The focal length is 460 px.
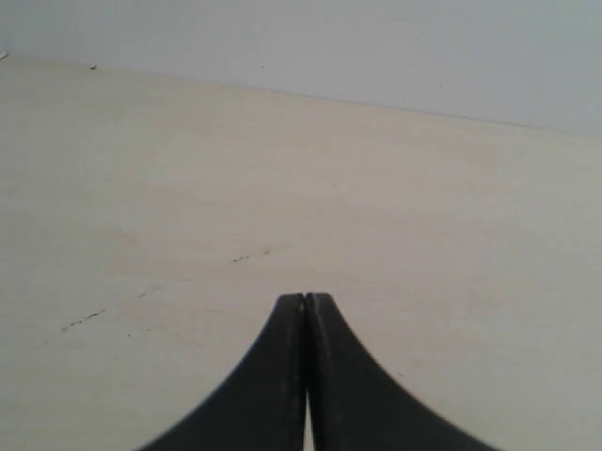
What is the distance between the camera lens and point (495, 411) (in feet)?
0.986

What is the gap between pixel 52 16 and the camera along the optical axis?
0.611 meters

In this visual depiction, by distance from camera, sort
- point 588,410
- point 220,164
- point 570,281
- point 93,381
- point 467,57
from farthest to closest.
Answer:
point 467,57, point 220,164, point 570,281, point 588,410, point 93,381

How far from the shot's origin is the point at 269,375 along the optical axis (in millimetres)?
79

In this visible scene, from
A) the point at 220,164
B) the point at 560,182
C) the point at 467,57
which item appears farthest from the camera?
the point at 467,57

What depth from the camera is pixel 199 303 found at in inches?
13.22

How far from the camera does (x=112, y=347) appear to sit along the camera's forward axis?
29.9 cm

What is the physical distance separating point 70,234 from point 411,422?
36.9 centimetres

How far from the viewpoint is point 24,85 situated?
567 mm

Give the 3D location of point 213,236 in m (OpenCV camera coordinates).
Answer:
(-0.073, 0.027, 0.396)

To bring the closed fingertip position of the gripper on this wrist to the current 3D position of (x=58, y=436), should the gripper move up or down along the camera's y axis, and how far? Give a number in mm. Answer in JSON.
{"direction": "down", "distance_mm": 93}

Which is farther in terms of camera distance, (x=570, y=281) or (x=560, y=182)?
(x=560, y=182)

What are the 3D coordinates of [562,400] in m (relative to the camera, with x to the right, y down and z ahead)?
(0.177, 0.132, 0.314)

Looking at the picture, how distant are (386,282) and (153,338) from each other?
18.4cm

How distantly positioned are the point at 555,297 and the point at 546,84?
0.383 metres

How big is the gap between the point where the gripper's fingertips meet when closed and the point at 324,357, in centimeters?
3.5

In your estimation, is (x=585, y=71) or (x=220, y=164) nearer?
(x=220, y=164)

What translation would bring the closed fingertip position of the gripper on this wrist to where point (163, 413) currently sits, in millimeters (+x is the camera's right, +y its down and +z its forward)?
(-80, 89, 149)

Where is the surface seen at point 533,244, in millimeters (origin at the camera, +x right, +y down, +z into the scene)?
(227, 39, 452)

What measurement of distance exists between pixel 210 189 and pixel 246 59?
0.871 feet

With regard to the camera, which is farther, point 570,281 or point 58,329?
point 570,281

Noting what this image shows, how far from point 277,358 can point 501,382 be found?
290 mm

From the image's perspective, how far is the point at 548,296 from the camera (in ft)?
1.297

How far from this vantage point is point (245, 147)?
52.5 centimetres

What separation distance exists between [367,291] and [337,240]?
63 mm

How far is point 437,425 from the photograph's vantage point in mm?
63

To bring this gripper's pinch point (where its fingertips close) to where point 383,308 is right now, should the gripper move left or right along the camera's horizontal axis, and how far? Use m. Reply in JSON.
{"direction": "right", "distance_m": 0.063}
